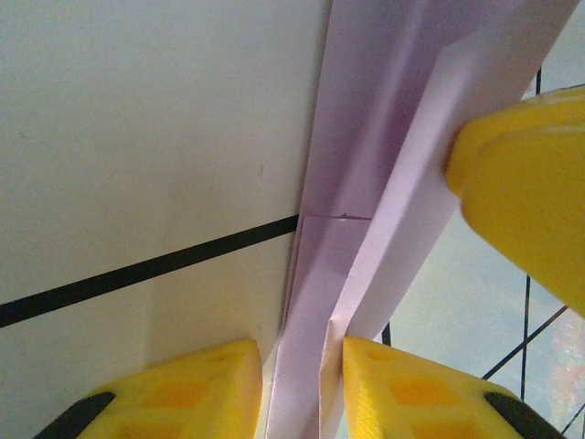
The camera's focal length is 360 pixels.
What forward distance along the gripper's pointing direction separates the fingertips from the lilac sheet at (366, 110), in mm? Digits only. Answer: 33
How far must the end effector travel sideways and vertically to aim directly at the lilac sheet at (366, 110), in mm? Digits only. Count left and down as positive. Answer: -19, -56
